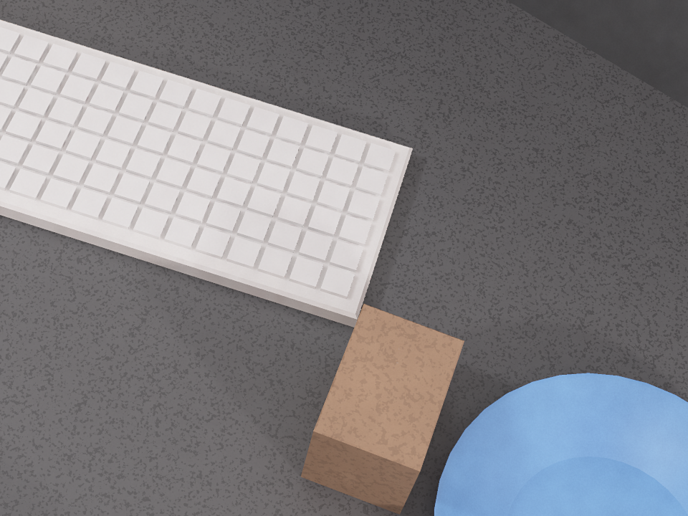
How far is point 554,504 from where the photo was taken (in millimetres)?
722

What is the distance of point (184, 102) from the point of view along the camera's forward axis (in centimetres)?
81.6

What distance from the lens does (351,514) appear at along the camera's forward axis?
708mm

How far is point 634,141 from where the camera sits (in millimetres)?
869

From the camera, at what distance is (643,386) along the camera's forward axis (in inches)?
29.34

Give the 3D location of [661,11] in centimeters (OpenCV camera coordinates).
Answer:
(20.4, -15.8, 84.7)

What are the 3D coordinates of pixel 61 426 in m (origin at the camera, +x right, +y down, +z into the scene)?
(-0.153, 0.091, 0.712)

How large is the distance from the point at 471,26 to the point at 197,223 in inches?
10.10

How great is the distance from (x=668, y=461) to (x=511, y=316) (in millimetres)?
123

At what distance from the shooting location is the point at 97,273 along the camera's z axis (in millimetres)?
764

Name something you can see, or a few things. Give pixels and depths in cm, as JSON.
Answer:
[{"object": "keyboard", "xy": [192, 175], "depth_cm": 78.8}]

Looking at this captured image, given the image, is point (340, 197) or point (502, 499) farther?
point (340, 197)

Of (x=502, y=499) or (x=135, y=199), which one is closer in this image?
(x=502, y=499)

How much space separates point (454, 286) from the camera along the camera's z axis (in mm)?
792

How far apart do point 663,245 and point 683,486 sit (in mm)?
165

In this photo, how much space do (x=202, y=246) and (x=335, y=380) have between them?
5.28 inches

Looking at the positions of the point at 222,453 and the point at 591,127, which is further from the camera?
the point at 591,127

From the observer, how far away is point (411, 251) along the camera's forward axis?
80.1cm
